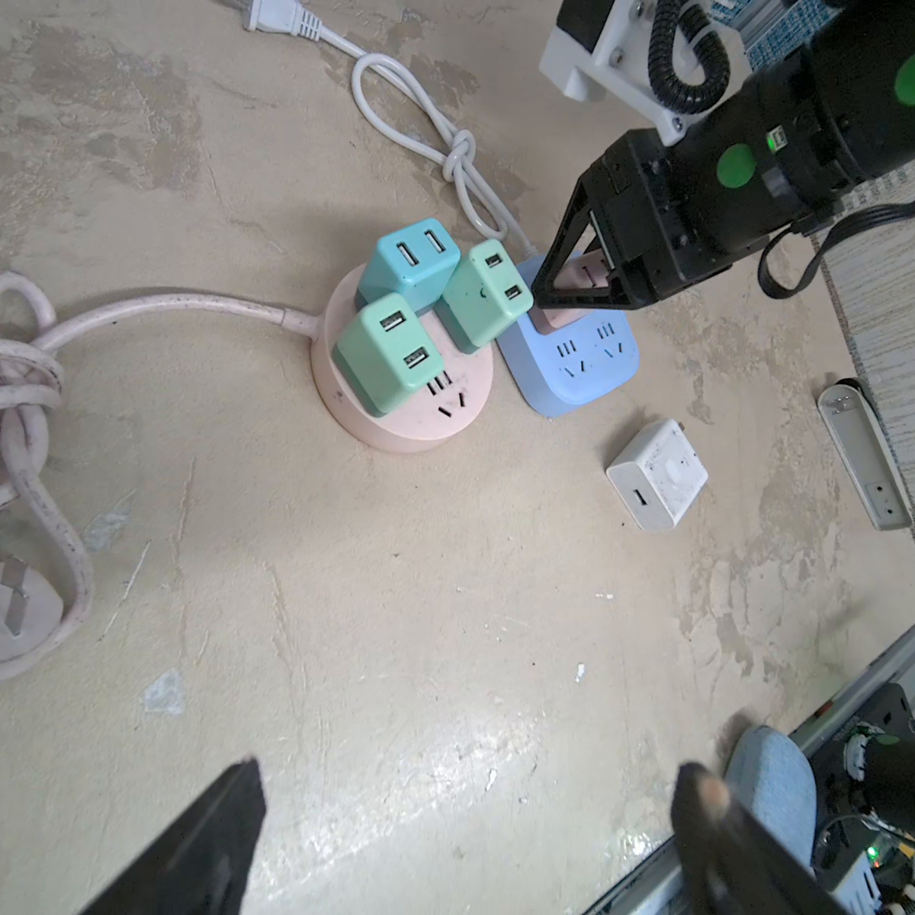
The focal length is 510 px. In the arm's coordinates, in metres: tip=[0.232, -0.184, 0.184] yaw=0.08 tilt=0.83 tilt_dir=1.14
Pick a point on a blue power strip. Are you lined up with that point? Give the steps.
Blue power strip: pixel (566, 367)
Going straight down, the gripper lands at: (288, 638)
Offset right in the image ≈ 0.160 m
Offset up in the image ≈ 0.151 m
Image right, in the arm's axes = (cos(yaw), sin(yaw)) = (cos(0.08), sin(0.08)) = (0.997, 0.080)
Image up, in the arm's axes = (-sin(yaw), cos(yaw)) = (-0.080, 0.997)
Move = offset right * image right + offset up * image up = 0.160 * (0.997, 0.080) + 0.151 * (-0.080, 0.997) = (0.147, 0.163) m
New position = tip + move = (0.232, -0.184) + (0.147, 0.163) = (0.379, -0.021) m
Length of the move = sqrt(0.147^2 + 0.163^2) = 0.219 m
Lined up (within 0.02 m)? 0.219 >= 0.02, so no
